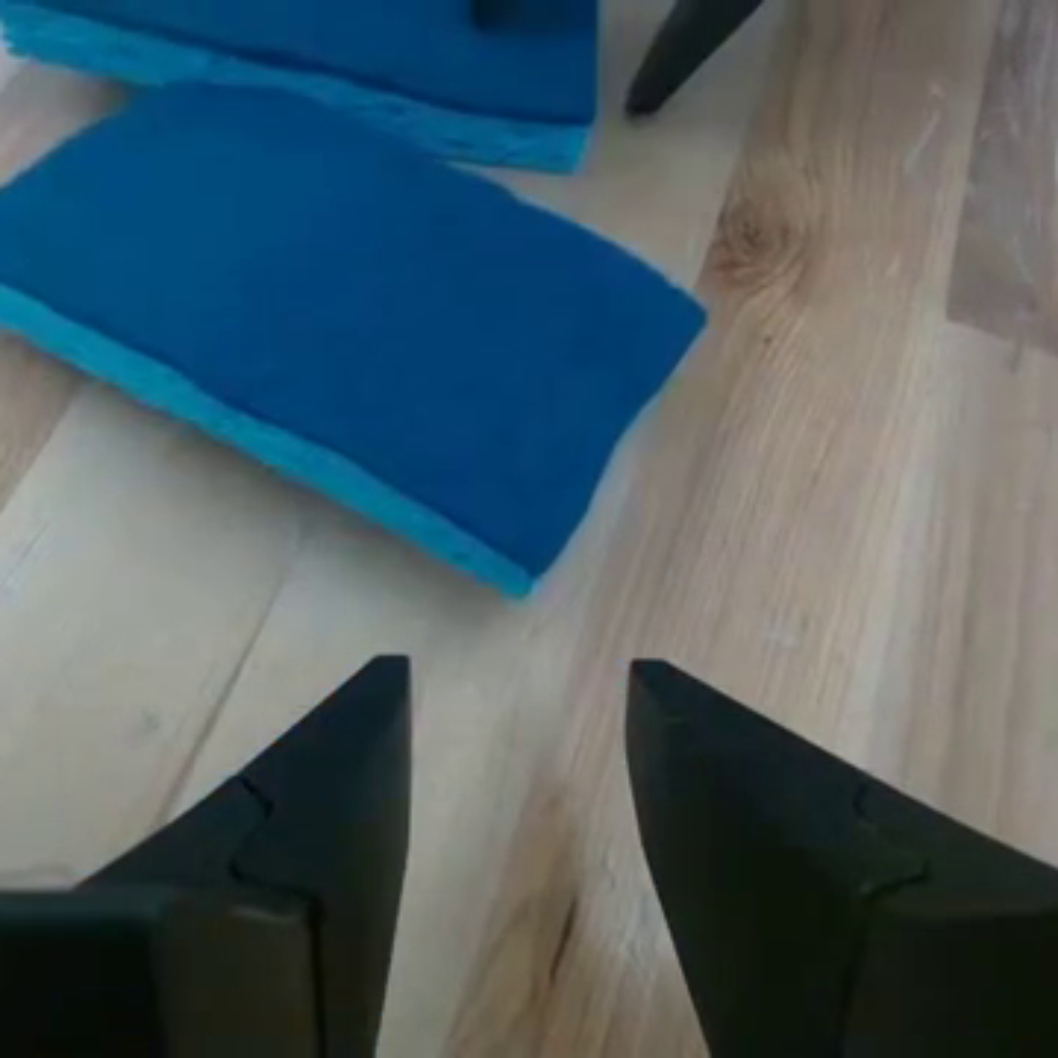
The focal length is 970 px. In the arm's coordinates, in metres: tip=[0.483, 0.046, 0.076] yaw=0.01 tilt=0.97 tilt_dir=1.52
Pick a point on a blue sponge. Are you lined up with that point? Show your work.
Blue sponge: at (407, 336)
Where the gripper would land, going straight down: (486, 776)
Offset right in the picture ≈ -0.012 m
Offset up in the picture ≈ 0.057 m
Picture right, in the arm's axes = (cos(yaw), sin(yaw)) = (cos(0.01), sin(0.01)) = (1.000, 0.010)
Picture up, in the arm's axes = (-sin(yaw), cos(yaw)) = (-0.010, 1.000)
Move = offset right × picture right + offset up × picture up = -0.012 × (1.000, 0.010) + 0.057 × (-0.010, 1.000) = (-0.013, 0.057) m
New position = tip + move = (0.483, 0.046) + (-0.013, 0.057) = (0.470, 0.103) m
Length of the move = √((-0.013)² + 0.057²) = 0.058 m
Lined up (within 0.02 m)? 0.058 ≥ 0.02, so no
